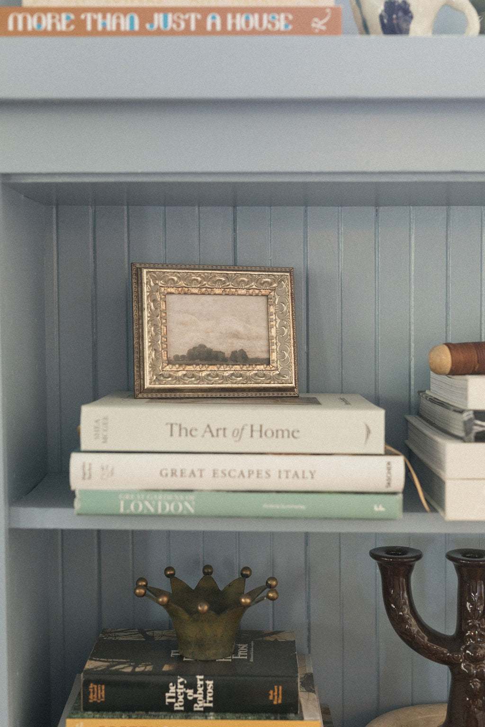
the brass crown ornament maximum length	14 cm.
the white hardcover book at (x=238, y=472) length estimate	30 cm.
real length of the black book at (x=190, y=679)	21 cm.
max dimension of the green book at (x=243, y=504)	29 cm.
